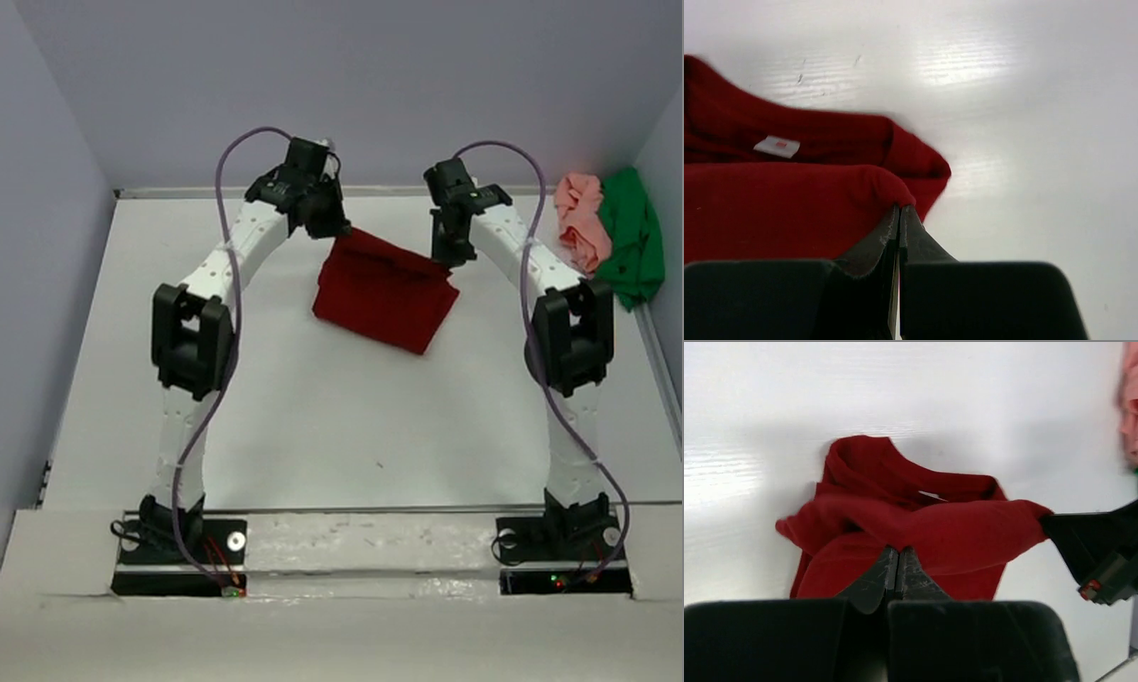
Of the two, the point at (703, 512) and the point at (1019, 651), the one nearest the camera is the point at (1019, 651).
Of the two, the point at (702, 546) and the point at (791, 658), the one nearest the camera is the point at (791, 658).
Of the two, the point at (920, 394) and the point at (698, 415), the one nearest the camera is the point at (698, 415).
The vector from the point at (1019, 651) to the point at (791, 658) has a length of 2.5 cm.
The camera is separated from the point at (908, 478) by 28.8 cm.
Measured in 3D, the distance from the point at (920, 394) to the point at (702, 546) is 24.5 cm.
